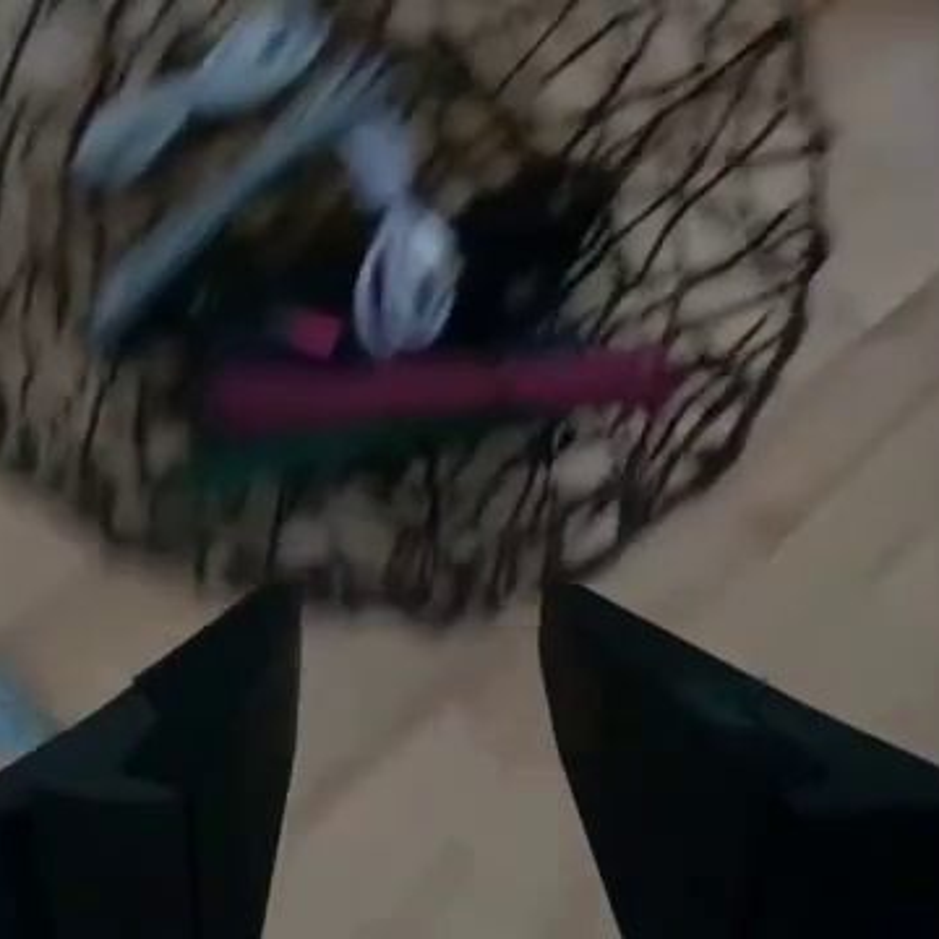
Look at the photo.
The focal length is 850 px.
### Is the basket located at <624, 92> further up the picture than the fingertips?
Yes.

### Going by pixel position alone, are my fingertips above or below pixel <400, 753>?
Above.

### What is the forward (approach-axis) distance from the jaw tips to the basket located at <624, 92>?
339mm.

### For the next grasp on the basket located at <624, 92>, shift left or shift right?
Right.

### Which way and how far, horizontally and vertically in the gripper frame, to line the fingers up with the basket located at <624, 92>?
116mm to the right / 91mm up.

